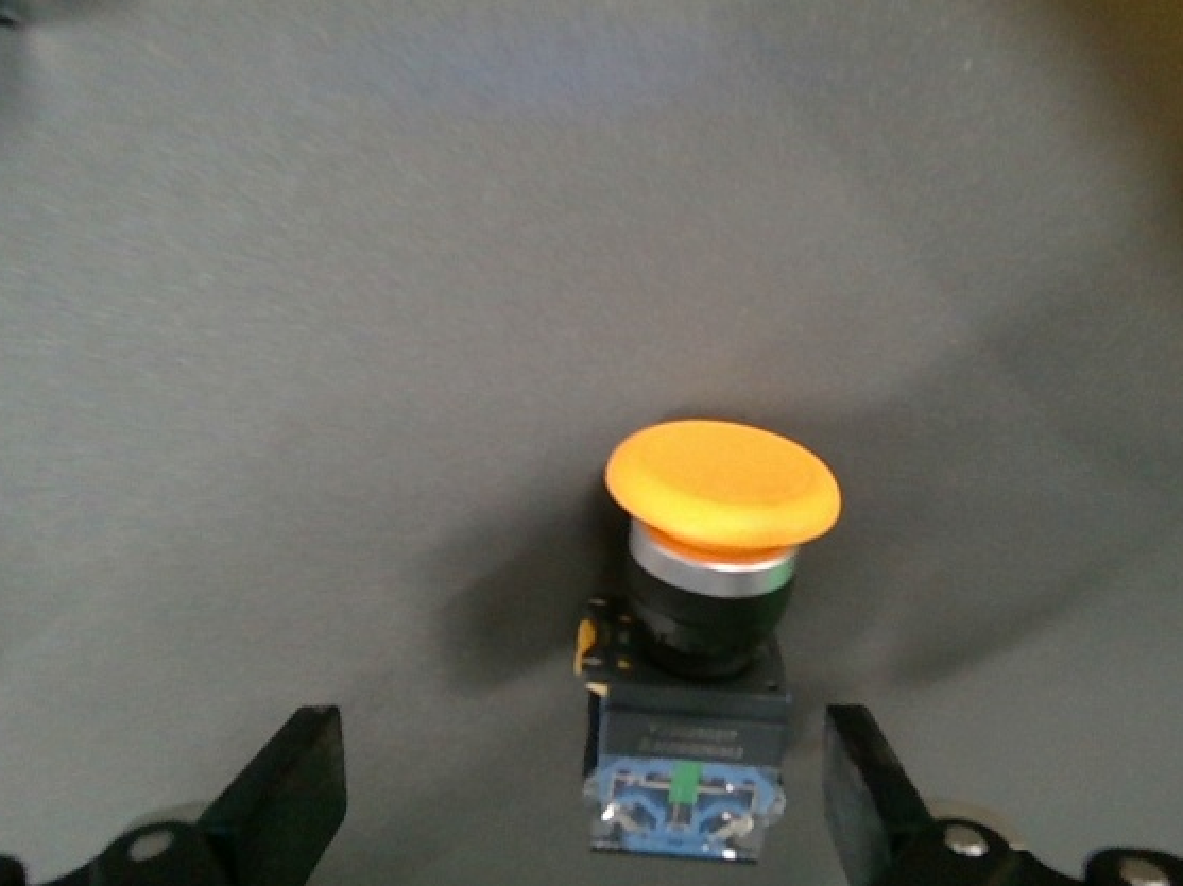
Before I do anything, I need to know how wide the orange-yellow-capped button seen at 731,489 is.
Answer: 3.7 cm
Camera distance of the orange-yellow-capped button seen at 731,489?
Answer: 13.1 cm
